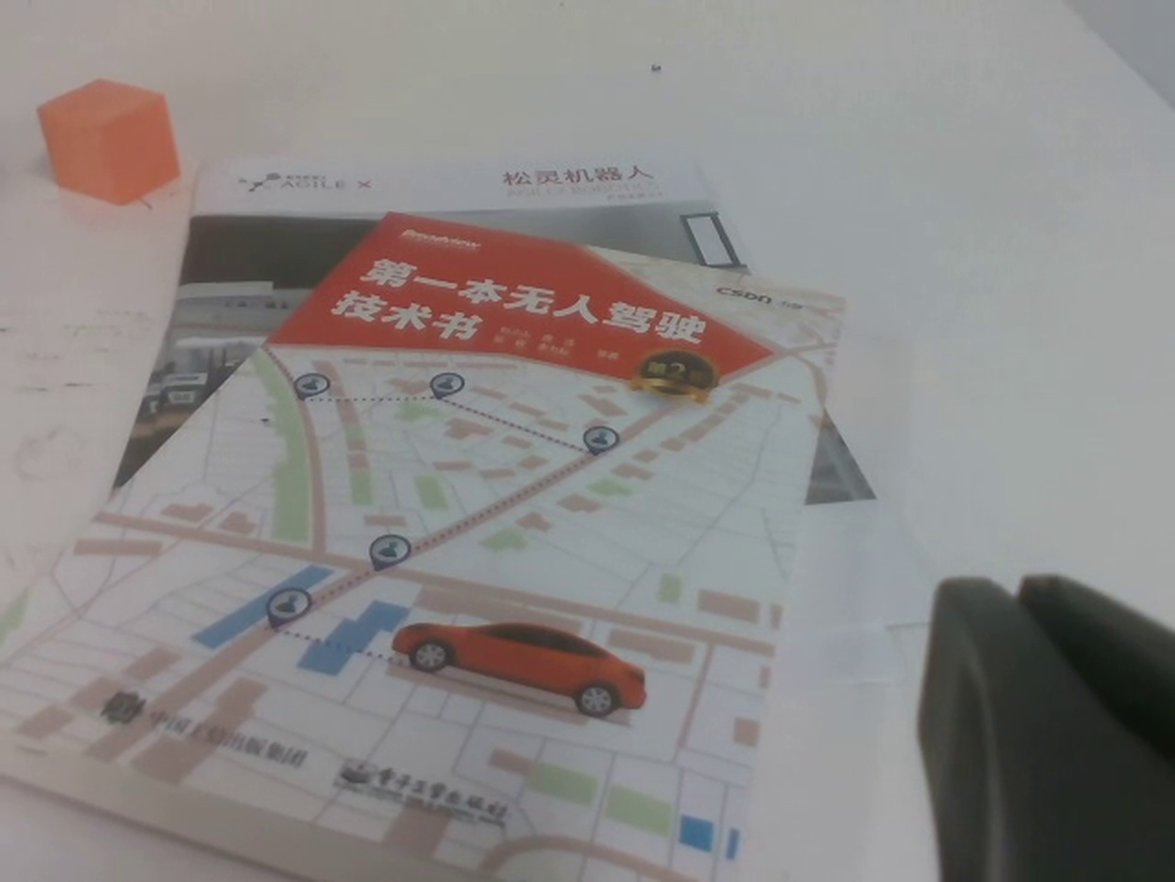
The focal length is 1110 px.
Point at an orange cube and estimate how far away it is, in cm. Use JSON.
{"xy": [111, 138], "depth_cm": 44.8}
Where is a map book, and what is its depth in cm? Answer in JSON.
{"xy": [480, 533], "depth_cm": 30.1}
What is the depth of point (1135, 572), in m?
0.312
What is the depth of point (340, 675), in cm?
26.5
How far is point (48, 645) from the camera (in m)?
0.270
